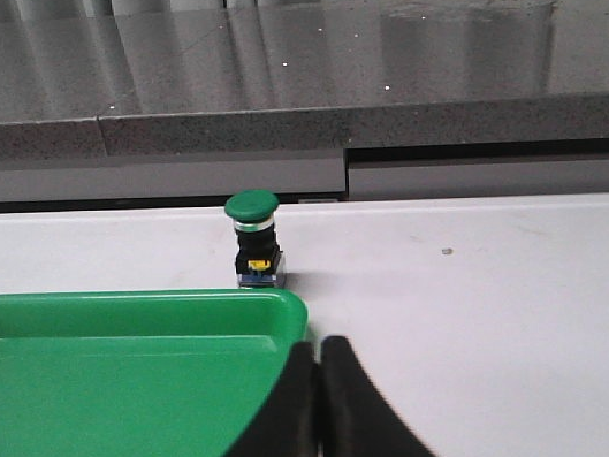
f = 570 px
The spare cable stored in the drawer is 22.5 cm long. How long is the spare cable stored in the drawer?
The spare cable is 22.5 cm long.
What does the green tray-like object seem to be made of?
It seems to be made of plastic.
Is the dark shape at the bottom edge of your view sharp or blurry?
The dark shape at the bottom edge looks blurry.
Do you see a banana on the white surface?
No, there is no banana on the white surface.
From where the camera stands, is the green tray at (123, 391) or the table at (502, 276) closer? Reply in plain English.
The green tray, I think.
